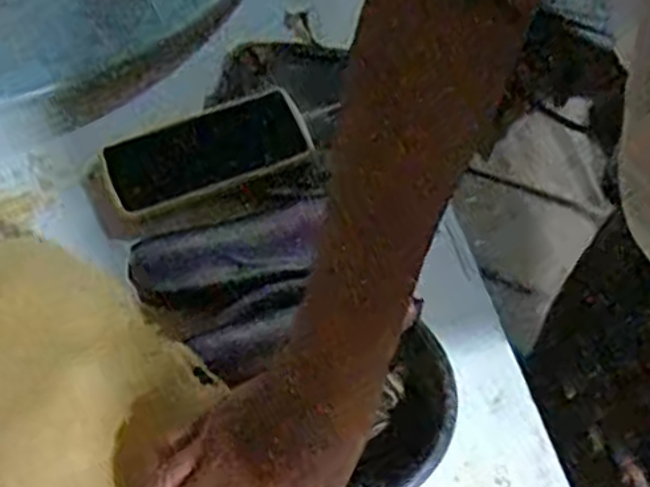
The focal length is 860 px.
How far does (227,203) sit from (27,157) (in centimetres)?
17.8

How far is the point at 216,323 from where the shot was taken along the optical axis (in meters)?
0.553

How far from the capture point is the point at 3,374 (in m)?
0.553

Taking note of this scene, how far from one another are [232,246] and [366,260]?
0.111m

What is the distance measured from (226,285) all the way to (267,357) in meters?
0.089

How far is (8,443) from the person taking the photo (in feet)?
1.710

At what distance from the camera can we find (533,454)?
59.0 centimetres

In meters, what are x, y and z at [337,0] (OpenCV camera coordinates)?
(0.010, -0.235, 0.882)

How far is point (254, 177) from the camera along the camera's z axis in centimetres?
70.9

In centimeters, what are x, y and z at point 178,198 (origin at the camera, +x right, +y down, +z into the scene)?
(-11.9, -3.5, 69.3)

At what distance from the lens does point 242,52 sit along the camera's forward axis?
31.35 inches

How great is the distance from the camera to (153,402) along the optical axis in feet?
1.685

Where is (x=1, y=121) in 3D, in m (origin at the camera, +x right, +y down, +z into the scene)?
(-0.272, -0.101, 0.723)

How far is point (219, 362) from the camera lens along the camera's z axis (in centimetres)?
51.0

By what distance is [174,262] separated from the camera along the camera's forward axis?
61.4cm
